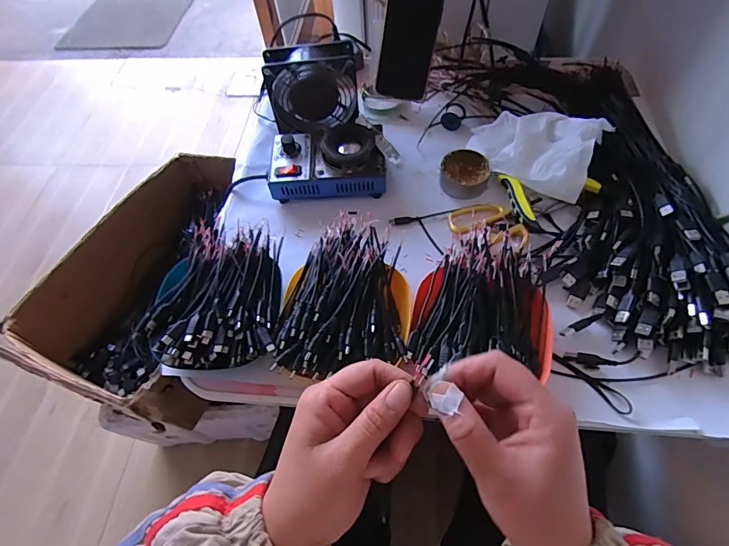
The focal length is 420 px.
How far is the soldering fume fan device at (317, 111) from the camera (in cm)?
55.2
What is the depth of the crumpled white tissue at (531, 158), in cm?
53.7
